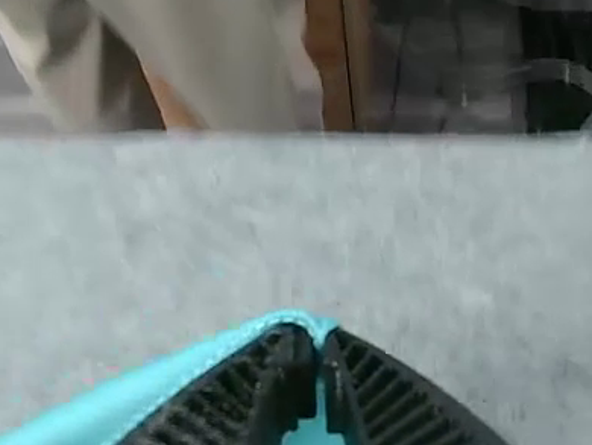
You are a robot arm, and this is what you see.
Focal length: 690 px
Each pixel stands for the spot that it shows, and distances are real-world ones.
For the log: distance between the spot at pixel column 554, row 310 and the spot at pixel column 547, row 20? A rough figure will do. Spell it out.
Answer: One thousand two hundred three millimetres.
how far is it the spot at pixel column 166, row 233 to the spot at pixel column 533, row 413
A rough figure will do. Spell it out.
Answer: Two hundred fourteen millimetres.
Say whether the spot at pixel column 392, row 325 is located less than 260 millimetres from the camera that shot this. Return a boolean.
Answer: False
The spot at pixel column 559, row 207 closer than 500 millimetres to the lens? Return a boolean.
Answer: True
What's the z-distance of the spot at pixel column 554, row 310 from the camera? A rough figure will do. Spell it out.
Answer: Three hundred twenty-two millimetres.
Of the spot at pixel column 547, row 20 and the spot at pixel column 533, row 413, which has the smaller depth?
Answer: The spot at pixel column 533, row 413.
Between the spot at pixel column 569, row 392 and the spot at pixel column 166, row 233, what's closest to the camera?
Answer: The spot at pixel column 569, row 392.
